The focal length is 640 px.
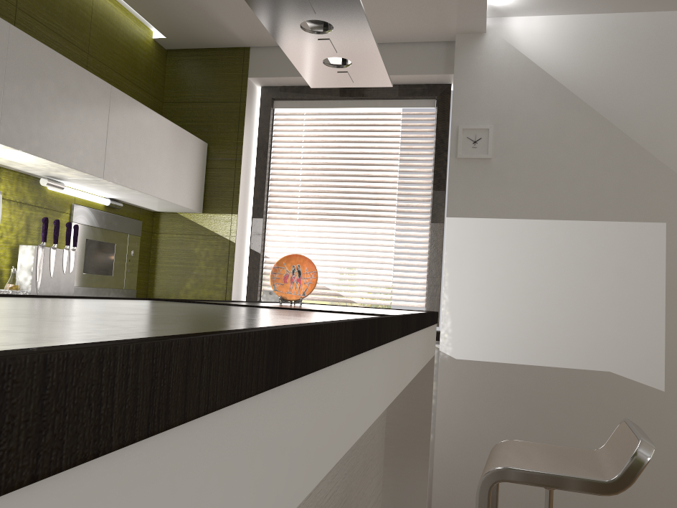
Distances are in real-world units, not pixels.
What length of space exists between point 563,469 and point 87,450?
1686 millimetres

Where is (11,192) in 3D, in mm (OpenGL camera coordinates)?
(-1421, 267, -2752)

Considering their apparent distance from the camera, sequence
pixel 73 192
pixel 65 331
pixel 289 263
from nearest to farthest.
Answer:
pixel 65 331
pixel 289 263
pixel 73 192

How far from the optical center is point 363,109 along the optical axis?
1538cm

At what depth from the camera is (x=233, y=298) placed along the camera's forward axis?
151 inches

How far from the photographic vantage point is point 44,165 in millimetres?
2591

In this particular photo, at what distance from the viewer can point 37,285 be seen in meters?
2.72

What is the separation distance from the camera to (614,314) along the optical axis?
3245 millimetres

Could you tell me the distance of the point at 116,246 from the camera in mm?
3547

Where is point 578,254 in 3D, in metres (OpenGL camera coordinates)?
(1.24, 0.00, -3.31)

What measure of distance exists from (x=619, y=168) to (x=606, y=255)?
18.0 inches

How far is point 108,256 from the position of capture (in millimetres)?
3477

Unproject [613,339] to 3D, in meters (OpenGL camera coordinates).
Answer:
(1.39, -0.43, -3.24)

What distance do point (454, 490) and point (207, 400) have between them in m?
3.21

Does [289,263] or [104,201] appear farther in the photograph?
[104,201]

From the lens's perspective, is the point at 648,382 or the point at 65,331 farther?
the point at 648,382

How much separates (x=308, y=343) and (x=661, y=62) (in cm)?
331

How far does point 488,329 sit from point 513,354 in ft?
0.58

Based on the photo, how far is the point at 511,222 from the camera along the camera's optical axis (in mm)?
3389

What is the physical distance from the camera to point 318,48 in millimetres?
2109

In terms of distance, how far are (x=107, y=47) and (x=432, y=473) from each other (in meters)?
2.90

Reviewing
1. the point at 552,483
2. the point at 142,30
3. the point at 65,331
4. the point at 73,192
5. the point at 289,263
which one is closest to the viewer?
the point at 65,331

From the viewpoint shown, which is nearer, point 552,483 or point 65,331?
point 65,331
